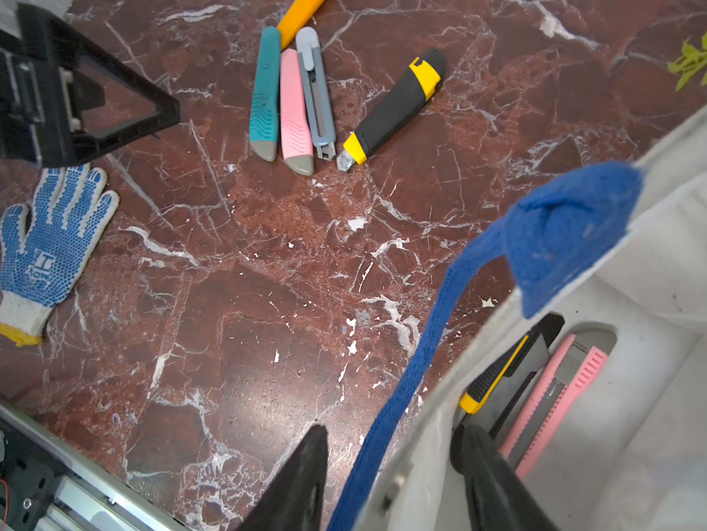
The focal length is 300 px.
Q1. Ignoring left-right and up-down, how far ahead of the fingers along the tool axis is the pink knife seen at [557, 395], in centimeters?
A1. about 12.6 centimeters

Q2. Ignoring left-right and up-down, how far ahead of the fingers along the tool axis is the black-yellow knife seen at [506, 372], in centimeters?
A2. about 13.4 centimeters

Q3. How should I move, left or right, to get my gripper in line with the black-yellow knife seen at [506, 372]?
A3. right

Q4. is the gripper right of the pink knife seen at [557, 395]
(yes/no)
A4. no

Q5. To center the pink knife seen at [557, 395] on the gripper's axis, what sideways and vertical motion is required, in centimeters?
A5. 14.3 centimeters right, 12.2 centimeters down

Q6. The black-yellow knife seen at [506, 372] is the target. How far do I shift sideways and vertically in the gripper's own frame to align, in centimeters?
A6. 9.8 centimeters right, 10.5 centimeters down

